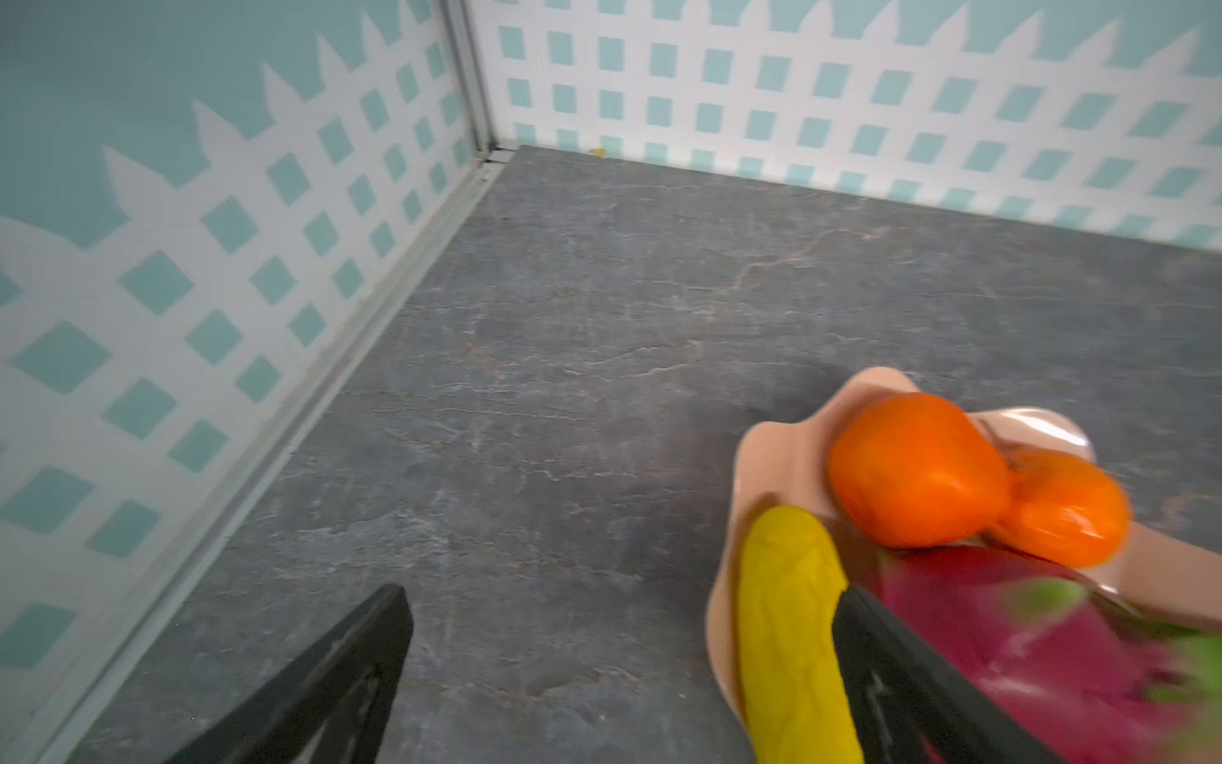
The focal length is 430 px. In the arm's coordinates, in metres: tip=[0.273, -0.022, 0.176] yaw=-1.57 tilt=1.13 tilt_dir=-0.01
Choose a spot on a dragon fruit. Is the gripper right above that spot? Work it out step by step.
Dragon fruit: at (1105, 680)
Where the gripper would land: (608, 682)
Offset right in the picture ≈ 0.178 m
Offset up in the picture ≈ -0.008 m
Picture right, in the arm's axes = (cos(yaw), sin(yaw)) = (cos(-1.57), sin(-1.57)) = (0.001, -1.000)
Picture up, in the arm's axes = (-sin(yaw), cos(yaw)) = (1.000, 0.001)
Move = offset right * picture right + offset up * picture up = 0.178 * (0.001, -1.000) + (-0.008) * (1.000, 0.001) = (-0.008, -0.178) m
Target = tip + move = (0.273, -0.022) + (-0.008, -0.178) = (0.265, -0.200) m
Length of the move = sqrt((-0.008)^2 + (-0.178)^2) = 0.178 m
Lined up (within 0.02 m)? 0.178 >= 0.02, so no
